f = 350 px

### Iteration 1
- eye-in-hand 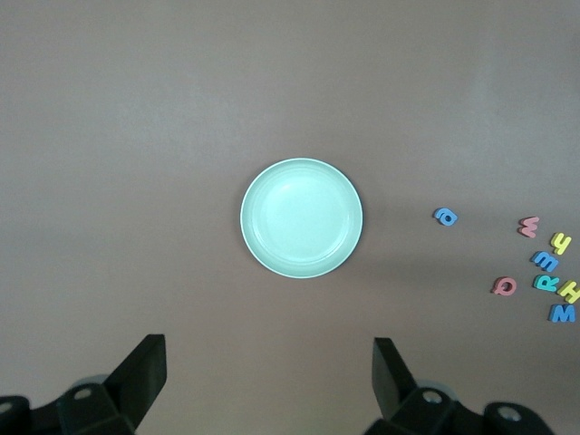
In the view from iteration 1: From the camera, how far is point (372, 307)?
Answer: 62.1cm
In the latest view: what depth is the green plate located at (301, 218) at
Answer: 59.8cm

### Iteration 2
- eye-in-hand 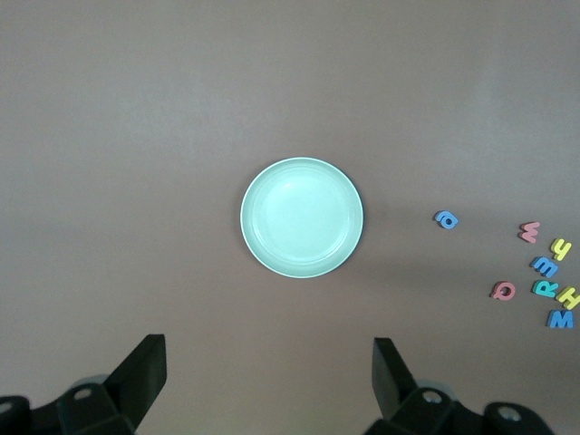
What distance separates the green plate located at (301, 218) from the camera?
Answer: 59.5cm
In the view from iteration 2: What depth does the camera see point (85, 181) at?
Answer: 60.1cm

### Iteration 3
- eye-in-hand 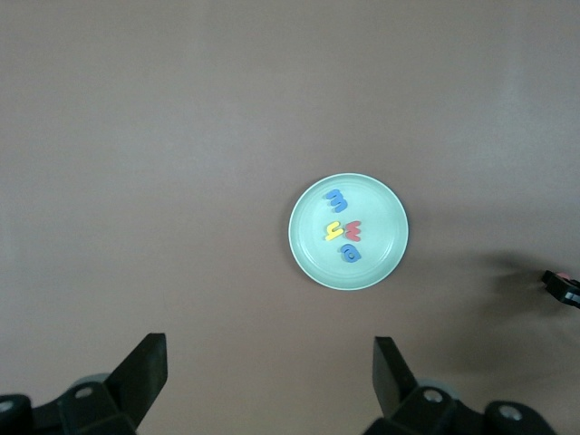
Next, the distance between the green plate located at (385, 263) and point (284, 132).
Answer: 28.5cm

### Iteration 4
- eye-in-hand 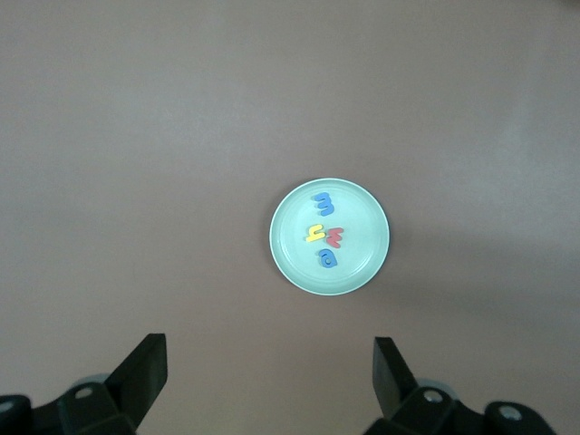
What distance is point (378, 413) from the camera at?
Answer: 64.5cm
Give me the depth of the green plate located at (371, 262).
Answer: 60.3cm
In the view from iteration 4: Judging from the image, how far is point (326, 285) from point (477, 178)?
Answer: 31.4cm
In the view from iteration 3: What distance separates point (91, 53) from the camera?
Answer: 60.8cm
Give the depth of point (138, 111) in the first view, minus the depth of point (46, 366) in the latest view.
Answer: -8.8cm
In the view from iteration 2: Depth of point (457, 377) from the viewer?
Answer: 63.2cm
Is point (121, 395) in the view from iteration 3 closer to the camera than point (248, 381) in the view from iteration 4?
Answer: yes
